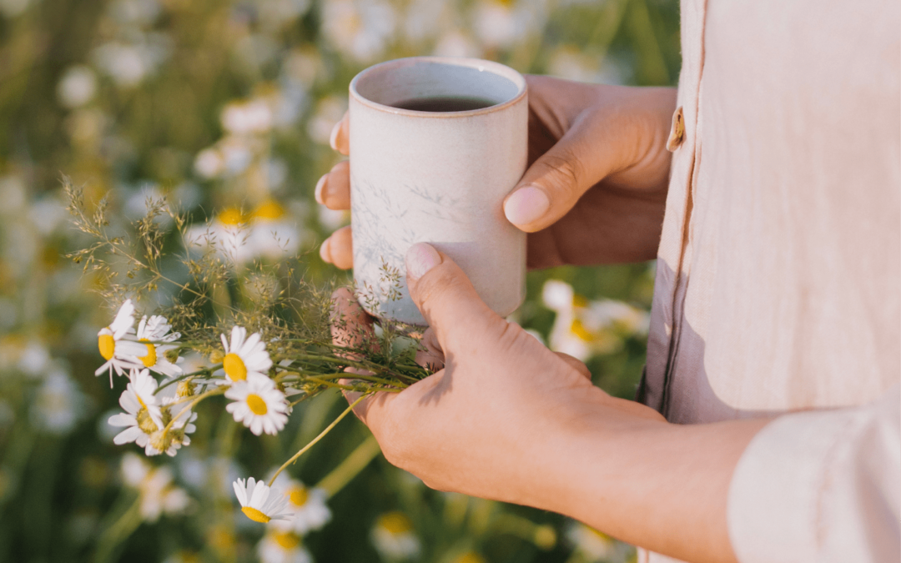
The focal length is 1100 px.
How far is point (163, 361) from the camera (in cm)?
42.8
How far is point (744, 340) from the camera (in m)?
0.44
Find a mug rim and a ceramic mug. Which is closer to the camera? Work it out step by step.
Mug rim: at (443, 60), depth ~ 52.0 cm
Ceramic mug: at (436, 176), depth ~ 46.5 cm
Comparison: 46.5 < 52.0
Closer: ceramic mug
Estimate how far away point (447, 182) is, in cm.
46.8
